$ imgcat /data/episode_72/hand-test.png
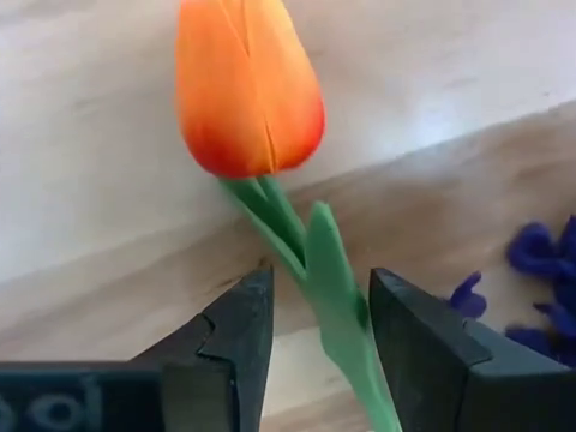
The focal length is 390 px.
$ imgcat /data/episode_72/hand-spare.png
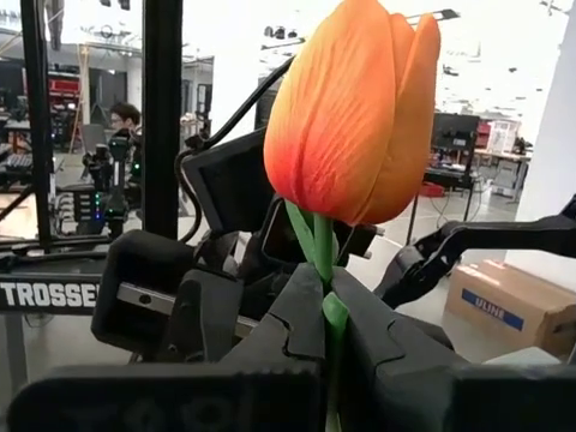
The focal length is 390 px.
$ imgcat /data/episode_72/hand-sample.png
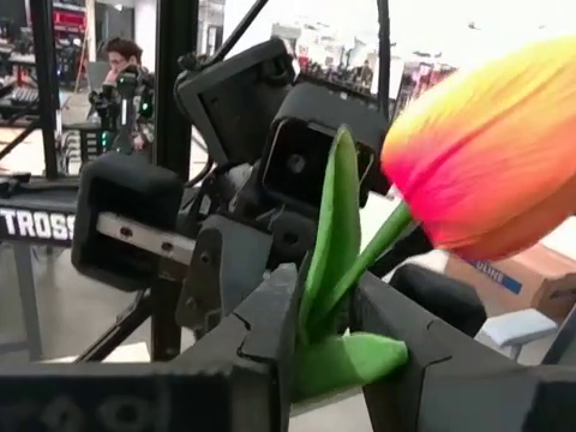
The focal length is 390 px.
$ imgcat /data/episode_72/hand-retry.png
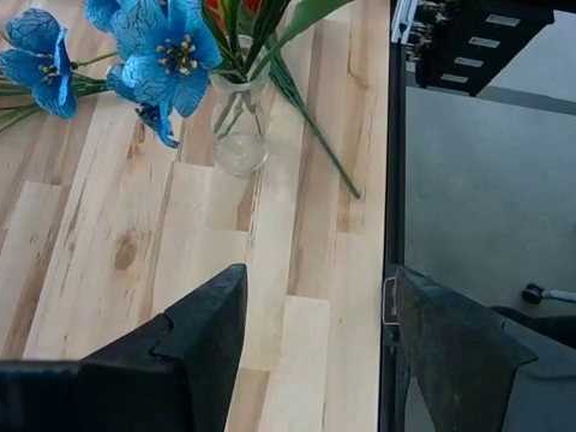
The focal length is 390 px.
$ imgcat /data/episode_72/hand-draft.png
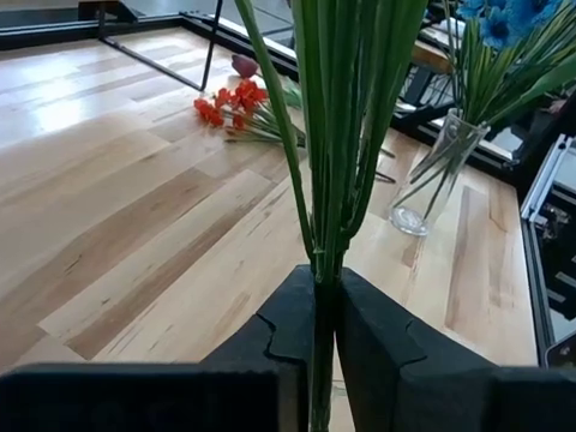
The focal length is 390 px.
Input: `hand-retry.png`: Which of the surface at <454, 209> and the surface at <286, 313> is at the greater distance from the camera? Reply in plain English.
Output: The surface at <454, 209>, it's more distant.
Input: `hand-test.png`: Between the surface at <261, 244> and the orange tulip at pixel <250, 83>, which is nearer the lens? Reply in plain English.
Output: The nearer one is the orange tulip at pixel <250, 83>.
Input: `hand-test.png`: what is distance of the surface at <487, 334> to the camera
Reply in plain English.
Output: The surface at <487, 334> sits about 68 millimeters away.
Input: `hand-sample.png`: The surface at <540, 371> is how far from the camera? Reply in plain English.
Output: About 41 millimeters.
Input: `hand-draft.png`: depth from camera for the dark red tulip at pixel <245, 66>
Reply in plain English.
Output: It's about 675 millimeters away.
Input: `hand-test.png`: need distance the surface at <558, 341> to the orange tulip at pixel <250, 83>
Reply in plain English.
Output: I'd say 121 millimeters.
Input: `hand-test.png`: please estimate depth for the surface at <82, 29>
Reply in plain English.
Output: It's roughly 104 millimeters from the lens.
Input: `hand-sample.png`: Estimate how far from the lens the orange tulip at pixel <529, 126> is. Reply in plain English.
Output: Roughly 73 millimeters from the viewpoint.
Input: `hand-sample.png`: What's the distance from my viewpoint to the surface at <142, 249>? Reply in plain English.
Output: The camera is 197 millimeters from the surface at <142, 249>.
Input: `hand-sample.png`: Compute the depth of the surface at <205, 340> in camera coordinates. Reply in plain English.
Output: 65 millimeters or so.
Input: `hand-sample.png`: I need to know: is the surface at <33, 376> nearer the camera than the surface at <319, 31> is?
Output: Yes
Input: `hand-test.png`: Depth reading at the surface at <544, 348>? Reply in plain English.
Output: 120 millimeters from the camera.
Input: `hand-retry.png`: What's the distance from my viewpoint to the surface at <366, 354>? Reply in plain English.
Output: 362 millimeters.
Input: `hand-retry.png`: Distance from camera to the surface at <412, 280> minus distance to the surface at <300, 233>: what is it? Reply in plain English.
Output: -294 millimeters.
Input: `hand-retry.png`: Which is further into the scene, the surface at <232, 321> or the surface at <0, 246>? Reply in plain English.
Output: The surface at <0, 246> is the more distant one.
